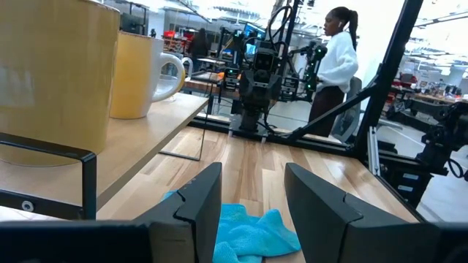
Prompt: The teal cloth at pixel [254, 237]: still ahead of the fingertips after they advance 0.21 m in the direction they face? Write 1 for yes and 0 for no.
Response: 0

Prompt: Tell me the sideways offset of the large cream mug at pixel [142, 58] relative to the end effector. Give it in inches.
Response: left: 4.6 in

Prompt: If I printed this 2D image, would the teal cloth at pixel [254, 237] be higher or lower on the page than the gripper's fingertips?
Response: lower

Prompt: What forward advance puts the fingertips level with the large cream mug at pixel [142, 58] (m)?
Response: roughly 0.184 m

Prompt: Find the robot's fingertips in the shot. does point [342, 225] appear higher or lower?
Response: lower

